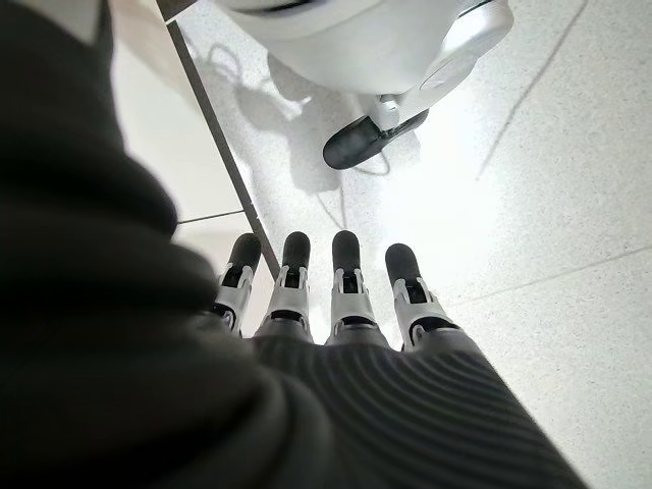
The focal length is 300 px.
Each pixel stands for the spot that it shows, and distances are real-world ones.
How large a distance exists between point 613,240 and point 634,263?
4.9cm

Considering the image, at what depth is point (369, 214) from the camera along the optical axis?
0.576 m

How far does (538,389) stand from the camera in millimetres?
537

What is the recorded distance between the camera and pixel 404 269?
11.6 cm

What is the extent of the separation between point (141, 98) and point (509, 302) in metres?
0.661

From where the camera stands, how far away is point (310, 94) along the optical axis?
22.52 inches

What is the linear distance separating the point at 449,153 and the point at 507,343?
1.169 feet

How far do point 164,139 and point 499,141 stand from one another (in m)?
0.518

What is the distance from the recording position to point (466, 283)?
0.547 metres

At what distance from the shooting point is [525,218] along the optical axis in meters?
0.503

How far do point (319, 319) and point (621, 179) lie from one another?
55.9 centimetres

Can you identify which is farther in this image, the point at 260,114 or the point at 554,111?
the point at 260,114

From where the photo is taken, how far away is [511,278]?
1.717 ft

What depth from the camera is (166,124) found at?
0.426 meters

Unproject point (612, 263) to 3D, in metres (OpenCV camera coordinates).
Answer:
(0.504, 0.029, 0.477)

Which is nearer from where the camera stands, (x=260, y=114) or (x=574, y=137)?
(x=574, y=137)

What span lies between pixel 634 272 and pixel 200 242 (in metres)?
0.672

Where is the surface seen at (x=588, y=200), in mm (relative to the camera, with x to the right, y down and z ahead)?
(458, -72, 473)

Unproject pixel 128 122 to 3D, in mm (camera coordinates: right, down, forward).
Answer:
(-203, -146, 358)

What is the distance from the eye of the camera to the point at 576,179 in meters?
0.473

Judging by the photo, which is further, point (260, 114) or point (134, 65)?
point (260, 114)
